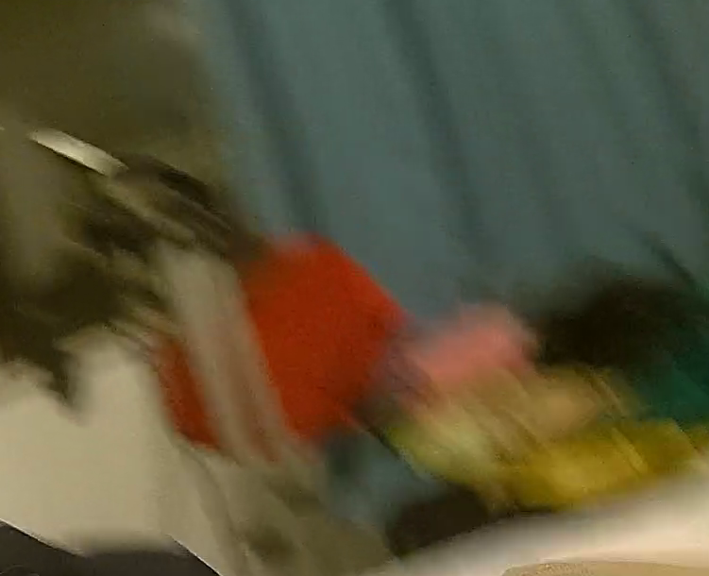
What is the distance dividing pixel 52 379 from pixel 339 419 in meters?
0.71

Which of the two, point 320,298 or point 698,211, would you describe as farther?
point 698,211

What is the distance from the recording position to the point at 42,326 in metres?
1.48

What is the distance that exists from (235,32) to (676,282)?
0.95 m

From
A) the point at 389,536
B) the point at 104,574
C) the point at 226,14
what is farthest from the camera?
the point at 226,14

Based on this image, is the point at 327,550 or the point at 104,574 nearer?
the point at 104,574

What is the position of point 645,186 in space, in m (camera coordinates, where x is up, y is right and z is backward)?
(0.223, 0.596, -1.350)

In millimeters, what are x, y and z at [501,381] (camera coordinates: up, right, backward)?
(-150, 245, -1141)

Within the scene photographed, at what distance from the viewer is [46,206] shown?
1493 millimetres

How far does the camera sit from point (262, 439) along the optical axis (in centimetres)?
99.7

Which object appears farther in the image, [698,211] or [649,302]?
[698,211]

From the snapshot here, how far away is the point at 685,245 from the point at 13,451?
4.966 ft

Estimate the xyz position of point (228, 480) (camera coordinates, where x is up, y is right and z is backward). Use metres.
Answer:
(-0.283, -0.184, -1.000)

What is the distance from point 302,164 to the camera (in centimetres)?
130.1

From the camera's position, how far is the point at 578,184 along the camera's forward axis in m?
1.34

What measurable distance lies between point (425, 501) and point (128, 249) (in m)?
0.57

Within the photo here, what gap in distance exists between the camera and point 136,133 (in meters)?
1.50

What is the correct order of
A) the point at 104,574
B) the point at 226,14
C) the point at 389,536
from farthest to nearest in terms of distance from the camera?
1. the point at 226,14
2. the point at 389,536
3. the point at 104,574

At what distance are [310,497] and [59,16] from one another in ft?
4.17

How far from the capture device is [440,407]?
1.13 m

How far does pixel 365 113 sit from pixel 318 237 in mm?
256

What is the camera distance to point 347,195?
130.3 cm

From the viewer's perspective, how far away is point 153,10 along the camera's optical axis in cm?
150.6
